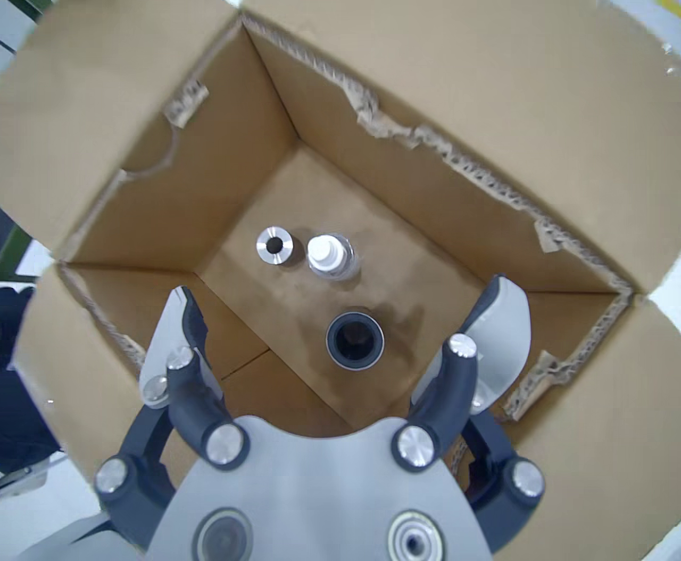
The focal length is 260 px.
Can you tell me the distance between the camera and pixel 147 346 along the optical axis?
0.177 metres

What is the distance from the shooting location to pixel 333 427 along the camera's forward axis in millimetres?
251

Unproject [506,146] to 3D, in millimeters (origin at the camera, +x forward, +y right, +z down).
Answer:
(126, 91, -62)

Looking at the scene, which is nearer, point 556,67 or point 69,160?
point 556,67

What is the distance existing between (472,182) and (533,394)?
12.0 centimetres

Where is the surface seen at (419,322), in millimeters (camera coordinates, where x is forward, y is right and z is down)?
(274, 96, 62)

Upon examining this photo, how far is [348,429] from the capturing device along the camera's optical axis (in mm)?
269

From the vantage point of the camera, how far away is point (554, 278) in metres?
0.156

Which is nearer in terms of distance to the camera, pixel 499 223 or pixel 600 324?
pixel 600 324

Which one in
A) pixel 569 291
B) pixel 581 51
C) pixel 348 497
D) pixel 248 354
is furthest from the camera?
pixel 248 354

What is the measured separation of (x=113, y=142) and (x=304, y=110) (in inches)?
5.94

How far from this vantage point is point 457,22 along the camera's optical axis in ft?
0.435

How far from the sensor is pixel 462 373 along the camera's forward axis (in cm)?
7.3

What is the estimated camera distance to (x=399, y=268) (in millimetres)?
282

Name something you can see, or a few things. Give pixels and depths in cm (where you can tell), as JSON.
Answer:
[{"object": "dark round cup", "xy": [356, 340]}, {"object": "box walls", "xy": [426, 211], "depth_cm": 22.5}, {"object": "small metal cylinder", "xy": [274, 245], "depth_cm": 26.6}, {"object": "white cap", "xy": [330, 259], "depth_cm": 16.6}]

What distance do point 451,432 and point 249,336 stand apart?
0.864 ft

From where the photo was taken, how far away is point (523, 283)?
196mm

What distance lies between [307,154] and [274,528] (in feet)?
1.070
